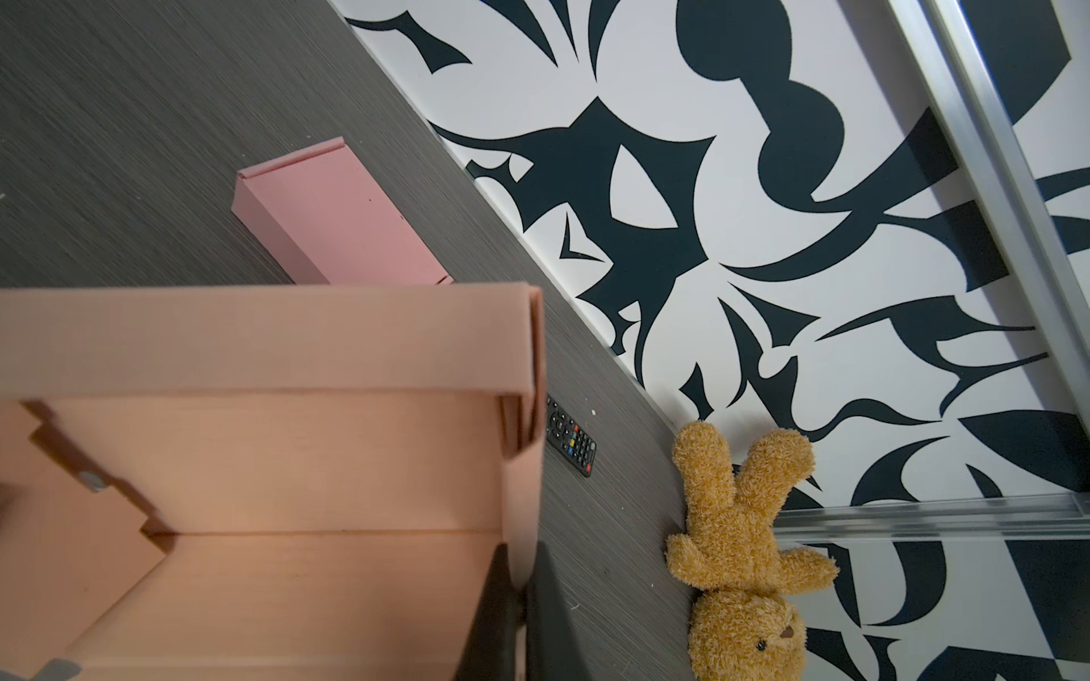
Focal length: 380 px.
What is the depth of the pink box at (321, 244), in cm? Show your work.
Real size ≈ 11.0 cm
Endpoints: (286, 272), (385, 194)
Apparent size = √((385 − 286)² + (272 − 194)²) = 126 px
Distance from the camera = focal length × real size / apparent size = 380 × 11.0 / 126 = 33.2 cm
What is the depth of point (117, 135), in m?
0.282
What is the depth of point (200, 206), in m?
0.301
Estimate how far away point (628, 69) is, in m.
0.415
